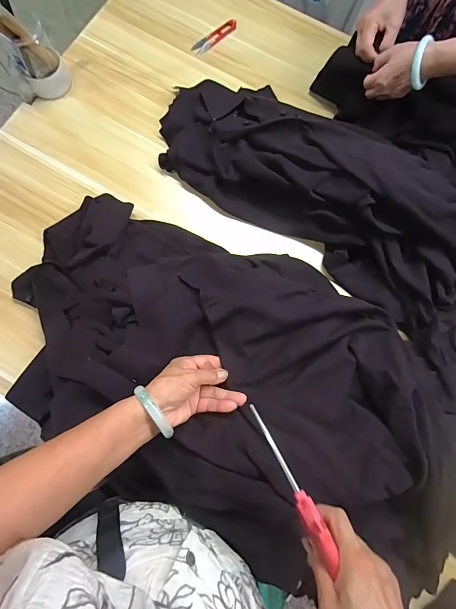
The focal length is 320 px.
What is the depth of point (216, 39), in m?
0.684
